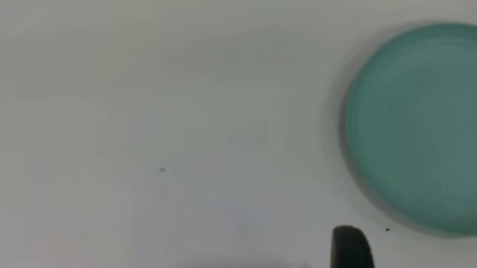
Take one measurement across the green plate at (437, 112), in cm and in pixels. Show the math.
Actual size ≈ 19.5 cm
Opposite edges: (438, 24), (438, 229)
Apparent size = 229 − 24 = 205 px
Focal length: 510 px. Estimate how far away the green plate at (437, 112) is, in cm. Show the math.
Distance = focal length × actual size / apparent size = 510 × 19.5 / 205 = 48.5 cm
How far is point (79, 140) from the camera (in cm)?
47.4
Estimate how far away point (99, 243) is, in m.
0.45
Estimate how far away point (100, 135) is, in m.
0.47
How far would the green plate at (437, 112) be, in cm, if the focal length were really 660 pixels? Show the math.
Distance = focal length × actual size / apparent size = 660 × 19.5 / 205 = 62.8 cm
